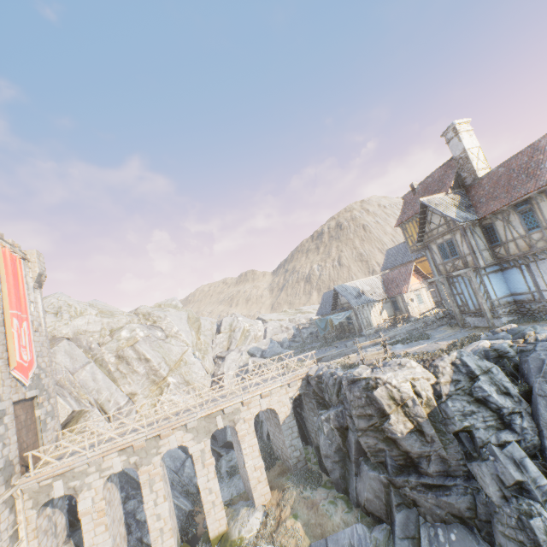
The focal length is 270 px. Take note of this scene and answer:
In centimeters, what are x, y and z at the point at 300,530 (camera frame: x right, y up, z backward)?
(145, -1384, -1474)

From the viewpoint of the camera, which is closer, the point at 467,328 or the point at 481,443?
the point at 481,443

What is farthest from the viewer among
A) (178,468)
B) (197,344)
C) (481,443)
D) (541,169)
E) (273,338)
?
(273,338)

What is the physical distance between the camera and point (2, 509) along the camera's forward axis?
1273 centimetres

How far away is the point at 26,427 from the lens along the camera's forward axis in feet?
53.9

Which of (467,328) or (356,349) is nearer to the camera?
(467,328)

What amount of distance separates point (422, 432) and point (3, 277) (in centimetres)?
2442

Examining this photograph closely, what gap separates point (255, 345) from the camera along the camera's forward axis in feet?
127

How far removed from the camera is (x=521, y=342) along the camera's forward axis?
13.2 metres

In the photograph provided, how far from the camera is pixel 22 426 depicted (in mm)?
16031

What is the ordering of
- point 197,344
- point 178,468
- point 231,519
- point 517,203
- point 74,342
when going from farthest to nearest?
point 197,344, point 74,342, point 178,468, point 231,519, point 517,203

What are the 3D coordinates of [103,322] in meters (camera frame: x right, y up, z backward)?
(-20.20, -5.85, -32.56)

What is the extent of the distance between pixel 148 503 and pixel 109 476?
3.26 m

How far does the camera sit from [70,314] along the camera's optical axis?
1206 inches

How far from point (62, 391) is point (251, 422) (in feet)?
54.9

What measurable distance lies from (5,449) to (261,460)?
13.9m

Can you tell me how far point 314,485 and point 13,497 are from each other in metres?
16.0

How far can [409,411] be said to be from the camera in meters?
12.7

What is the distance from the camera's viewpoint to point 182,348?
118ft

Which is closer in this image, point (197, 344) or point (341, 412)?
point (341, 412)

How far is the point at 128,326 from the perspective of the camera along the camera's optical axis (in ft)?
111

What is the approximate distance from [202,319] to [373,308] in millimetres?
26153

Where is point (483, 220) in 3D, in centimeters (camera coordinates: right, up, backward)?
(1383, 352, -1803)
